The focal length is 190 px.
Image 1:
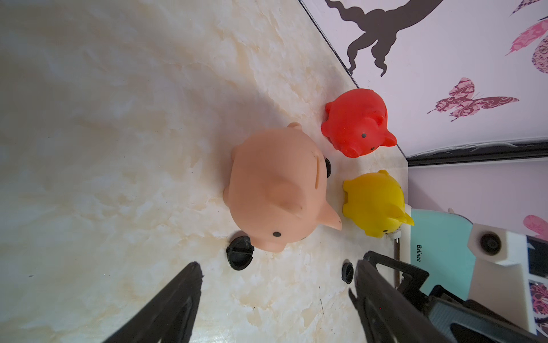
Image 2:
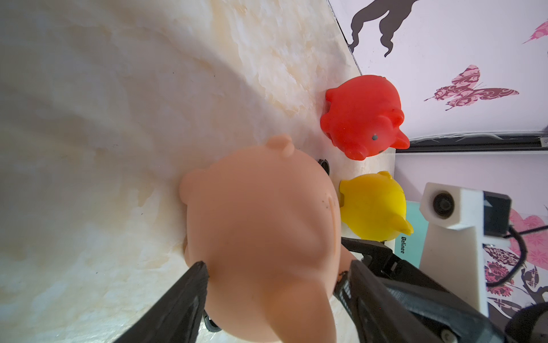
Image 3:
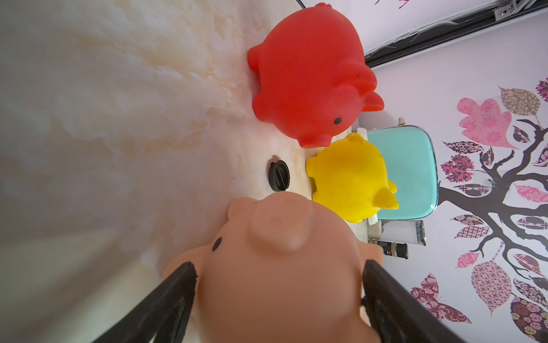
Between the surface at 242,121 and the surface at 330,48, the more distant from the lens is the surface at 242,121.
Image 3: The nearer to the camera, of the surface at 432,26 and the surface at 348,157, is the surface at 348,157.
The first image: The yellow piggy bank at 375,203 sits 35 cm from the camera.
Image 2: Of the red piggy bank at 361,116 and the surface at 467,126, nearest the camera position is the red piggy bank at 361,116.
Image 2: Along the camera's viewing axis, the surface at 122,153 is 12 cm out.
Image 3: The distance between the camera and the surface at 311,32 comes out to 16 cm.
